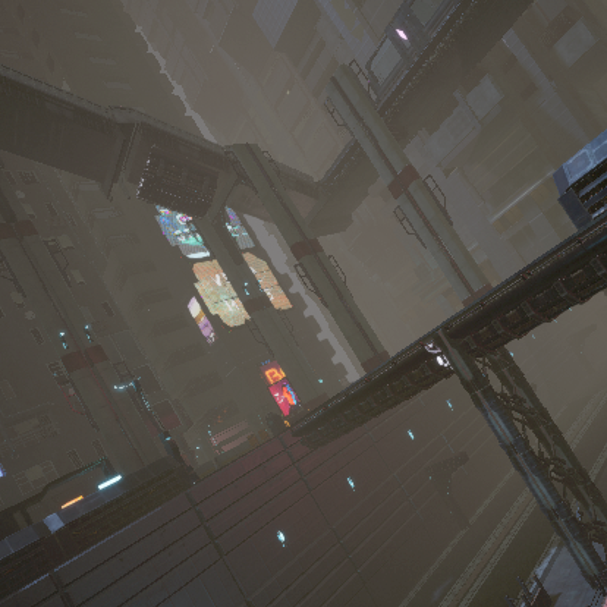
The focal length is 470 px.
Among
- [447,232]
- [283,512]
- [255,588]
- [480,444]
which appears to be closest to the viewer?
[255,588]

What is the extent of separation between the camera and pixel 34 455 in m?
31.3

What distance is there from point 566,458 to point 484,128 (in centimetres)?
2726

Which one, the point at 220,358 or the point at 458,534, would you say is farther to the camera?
the point at 220,358

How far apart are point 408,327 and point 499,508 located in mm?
37220

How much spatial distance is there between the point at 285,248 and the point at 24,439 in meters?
54.1

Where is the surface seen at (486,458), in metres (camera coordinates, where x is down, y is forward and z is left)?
(12.32, 34.75, -14.53)

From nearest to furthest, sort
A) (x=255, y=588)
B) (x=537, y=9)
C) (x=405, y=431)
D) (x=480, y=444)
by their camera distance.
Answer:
(x=255, y=588), (x=405, y=431), (x=480, y=444), (x=537, y=9)

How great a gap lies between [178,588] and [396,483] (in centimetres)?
1444

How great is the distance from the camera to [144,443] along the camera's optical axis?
27.9 meters

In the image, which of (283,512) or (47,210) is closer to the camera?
(283,512)

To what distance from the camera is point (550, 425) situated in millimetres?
18761

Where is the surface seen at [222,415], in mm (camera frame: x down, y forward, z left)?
(9856, 41203, 6840)

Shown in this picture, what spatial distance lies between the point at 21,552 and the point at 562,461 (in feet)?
73.9

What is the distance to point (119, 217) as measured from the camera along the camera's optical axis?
46204mm

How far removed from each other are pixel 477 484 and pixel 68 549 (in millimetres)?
26276

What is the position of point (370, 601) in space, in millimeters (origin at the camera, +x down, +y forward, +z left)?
(16792, 24645, -3742)

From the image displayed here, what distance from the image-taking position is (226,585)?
867 inches

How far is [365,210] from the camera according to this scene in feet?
203

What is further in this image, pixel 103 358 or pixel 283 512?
pixel 103 358

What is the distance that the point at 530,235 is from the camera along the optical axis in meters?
38.4

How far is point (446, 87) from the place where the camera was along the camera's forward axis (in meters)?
32.3

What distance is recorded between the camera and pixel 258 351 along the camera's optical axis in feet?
138
